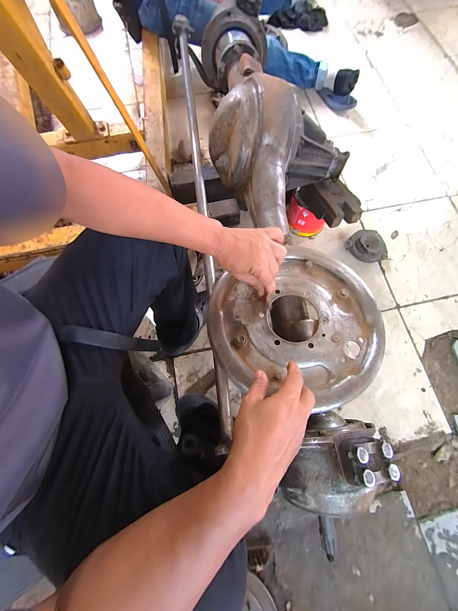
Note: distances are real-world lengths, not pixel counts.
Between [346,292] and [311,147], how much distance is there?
1.360 feet

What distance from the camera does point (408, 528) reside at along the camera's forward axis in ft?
1.892

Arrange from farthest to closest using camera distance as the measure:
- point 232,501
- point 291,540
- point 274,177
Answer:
point 291,540
point 274,177
point 232,501

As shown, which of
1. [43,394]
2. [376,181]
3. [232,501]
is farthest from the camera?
[376,181]

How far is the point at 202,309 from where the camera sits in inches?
27.39

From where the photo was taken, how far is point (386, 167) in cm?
92.1

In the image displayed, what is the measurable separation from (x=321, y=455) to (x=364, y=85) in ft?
5.013

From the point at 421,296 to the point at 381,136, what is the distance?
74.1 cm

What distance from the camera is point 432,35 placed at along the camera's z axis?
45.24 inches

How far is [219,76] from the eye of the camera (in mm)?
648

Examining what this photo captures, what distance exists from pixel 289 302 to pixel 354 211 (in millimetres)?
392

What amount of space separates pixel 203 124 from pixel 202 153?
17.4cm

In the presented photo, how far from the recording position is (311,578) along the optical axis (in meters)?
0.551

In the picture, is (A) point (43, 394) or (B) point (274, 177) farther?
(B) point (274, 177)

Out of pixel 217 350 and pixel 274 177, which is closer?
pixel 217 350

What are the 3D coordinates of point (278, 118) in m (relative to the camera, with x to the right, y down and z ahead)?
(0.108, -0.409, 0.480)

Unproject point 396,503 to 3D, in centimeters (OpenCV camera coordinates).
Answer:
(46.1, 54.5, 60.4)

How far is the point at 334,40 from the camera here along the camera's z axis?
1.175m

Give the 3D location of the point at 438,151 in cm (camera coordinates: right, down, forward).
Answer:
(90.7, -66.8, 95.1)

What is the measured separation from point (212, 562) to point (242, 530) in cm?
3.5

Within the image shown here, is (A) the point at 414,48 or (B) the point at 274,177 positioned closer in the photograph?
(B) the point at 274,177

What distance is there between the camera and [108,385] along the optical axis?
0.346 m

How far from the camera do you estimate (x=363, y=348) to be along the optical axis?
0.372 m
